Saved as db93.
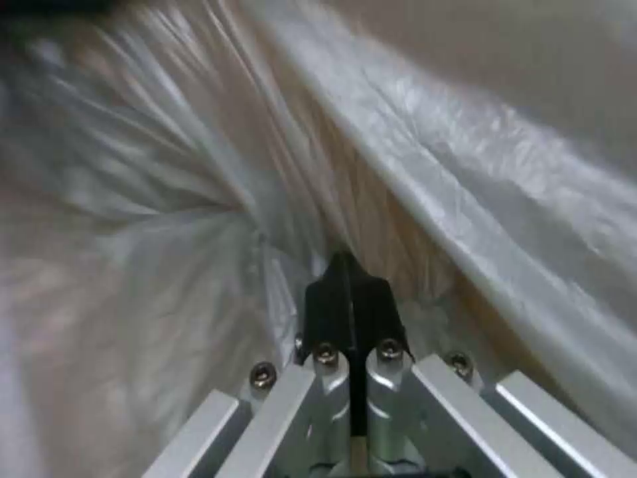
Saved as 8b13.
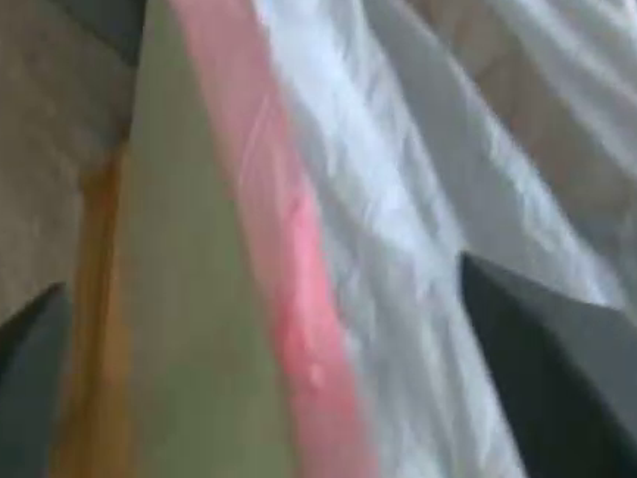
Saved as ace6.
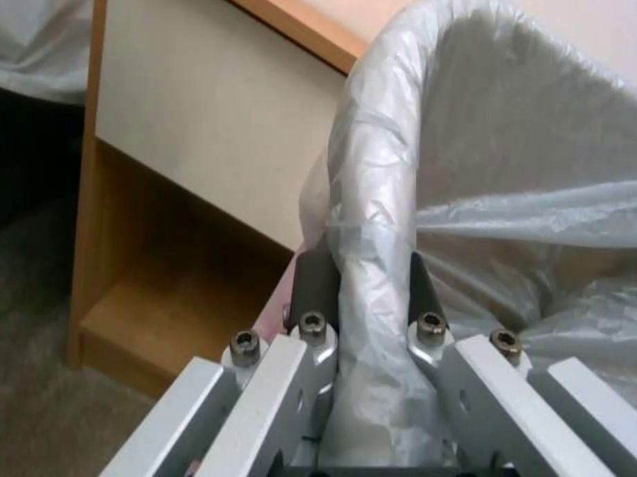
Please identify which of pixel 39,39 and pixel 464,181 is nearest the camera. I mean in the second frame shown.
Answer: pixel 464,181
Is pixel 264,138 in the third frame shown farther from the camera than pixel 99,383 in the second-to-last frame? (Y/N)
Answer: N
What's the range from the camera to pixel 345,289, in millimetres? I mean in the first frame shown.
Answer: 114 mm
